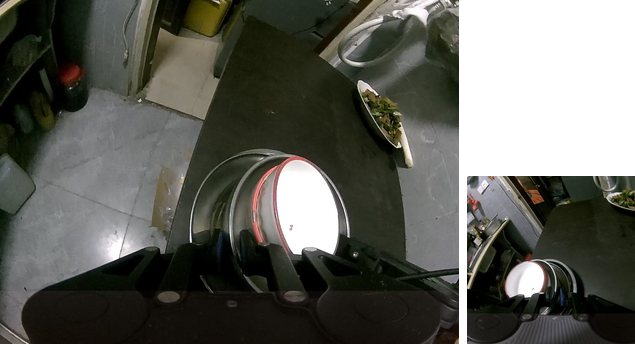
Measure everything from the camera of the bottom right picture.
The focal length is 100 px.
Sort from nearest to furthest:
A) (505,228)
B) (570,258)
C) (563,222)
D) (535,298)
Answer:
(535,298)
(570,258)
(563,222)
(505,228)

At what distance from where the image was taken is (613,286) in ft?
0.548

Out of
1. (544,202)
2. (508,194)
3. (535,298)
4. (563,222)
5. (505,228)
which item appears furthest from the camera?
(544,202)

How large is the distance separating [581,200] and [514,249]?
104.9 centimetres

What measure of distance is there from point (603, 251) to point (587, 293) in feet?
0.382

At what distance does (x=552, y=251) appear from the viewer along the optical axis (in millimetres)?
307

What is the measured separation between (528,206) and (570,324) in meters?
1.004

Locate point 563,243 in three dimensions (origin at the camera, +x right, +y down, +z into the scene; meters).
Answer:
(0.039, -0.055, 0.307)

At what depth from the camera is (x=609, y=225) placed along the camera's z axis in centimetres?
26.4

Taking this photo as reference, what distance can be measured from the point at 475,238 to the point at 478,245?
0.351ft

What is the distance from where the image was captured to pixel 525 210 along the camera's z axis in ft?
2.707

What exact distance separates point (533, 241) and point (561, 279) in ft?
3.575

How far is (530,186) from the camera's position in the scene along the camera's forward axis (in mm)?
1220

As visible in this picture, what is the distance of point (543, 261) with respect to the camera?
181mm

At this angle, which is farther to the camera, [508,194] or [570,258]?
[508,194]

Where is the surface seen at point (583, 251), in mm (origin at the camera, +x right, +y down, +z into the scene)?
(89, -22, 252)

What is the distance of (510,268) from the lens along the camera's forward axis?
3.974ft

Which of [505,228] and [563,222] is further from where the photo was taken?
[505,228]

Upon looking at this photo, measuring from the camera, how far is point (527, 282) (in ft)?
0.560

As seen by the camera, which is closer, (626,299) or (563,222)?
(626,299)

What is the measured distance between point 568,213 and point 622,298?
40.1 centimetres

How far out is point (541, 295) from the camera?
0.094 m

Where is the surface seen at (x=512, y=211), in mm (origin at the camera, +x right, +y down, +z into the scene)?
(-398, -500, 847)
